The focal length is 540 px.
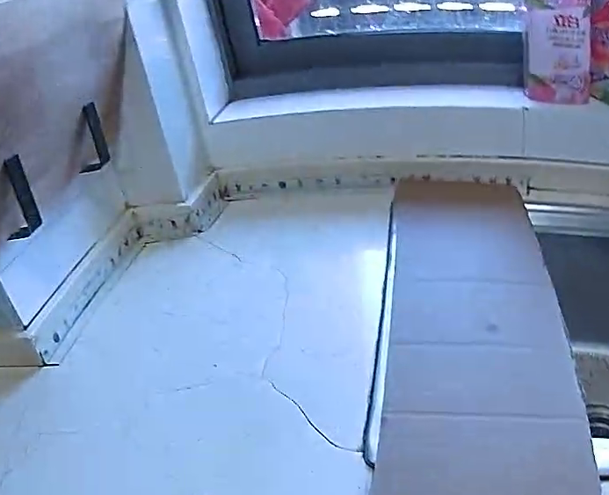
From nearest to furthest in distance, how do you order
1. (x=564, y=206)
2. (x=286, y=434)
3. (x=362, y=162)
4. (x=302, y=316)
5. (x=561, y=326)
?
(x=286, y=434)
(x=561, y=326)
(x=302, y=316)
(x=564, y=206)
(x=362, y=162)

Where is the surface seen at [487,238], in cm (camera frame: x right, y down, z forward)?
(20.3, -1.7, 58.1)

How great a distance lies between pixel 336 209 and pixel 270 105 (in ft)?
0.65

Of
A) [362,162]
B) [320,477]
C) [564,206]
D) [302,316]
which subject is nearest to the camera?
[320,477]

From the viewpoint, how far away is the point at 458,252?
22.12 inches

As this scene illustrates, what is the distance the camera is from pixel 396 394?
400 millimetres

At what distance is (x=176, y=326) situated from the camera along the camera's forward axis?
1.743 feet

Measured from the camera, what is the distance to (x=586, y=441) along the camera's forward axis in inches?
13.15

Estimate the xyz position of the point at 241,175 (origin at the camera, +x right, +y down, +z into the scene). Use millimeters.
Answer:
(-89, -105, 771)

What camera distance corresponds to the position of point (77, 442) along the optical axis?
409 millimetres

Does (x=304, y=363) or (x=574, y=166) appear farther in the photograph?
(x=574, y=166)

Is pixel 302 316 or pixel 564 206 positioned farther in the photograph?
pixel 564 206

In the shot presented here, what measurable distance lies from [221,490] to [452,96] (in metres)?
0.60

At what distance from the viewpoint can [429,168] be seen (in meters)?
0.72

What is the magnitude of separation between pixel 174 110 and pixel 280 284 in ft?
0.94

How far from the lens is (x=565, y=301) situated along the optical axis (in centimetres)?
66.4

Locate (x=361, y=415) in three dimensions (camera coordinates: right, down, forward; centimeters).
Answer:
(4.5, 12.7, 39.7)

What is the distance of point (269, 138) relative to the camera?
74.7 centimetres

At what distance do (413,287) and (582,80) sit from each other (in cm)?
41.5

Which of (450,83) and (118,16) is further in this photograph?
(450,83)

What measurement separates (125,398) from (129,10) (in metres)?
0.44

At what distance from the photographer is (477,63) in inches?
29.80

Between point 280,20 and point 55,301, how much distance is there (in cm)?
55.7
